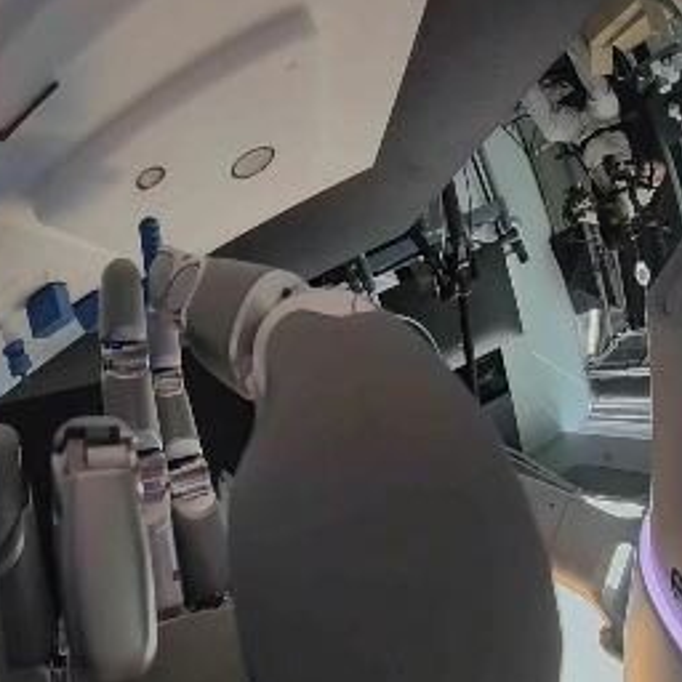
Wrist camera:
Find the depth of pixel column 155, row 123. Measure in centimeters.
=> 9.8 centimeters
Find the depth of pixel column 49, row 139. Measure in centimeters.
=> 7.9 centimeters
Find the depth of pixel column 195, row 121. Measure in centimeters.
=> 11.0 centimeters
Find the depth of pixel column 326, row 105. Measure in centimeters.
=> 15.5 centimeters
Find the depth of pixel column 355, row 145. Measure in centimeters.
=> 21.5 centimeters
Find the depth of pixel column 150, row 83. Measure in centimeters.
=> 8.9 centimeters
